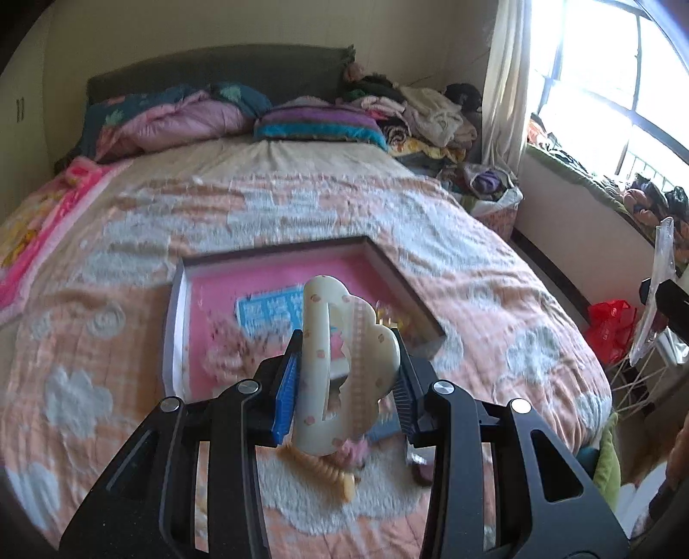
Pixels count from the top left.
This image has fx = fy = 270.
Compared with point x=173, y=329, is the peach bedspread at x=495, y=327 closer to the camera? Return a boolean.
False
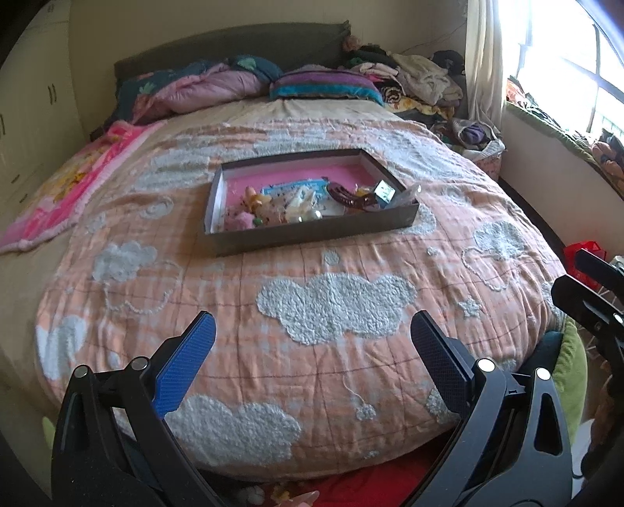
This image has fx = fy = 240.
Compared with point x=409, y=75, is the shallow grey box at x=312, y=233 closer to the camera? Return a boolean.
True
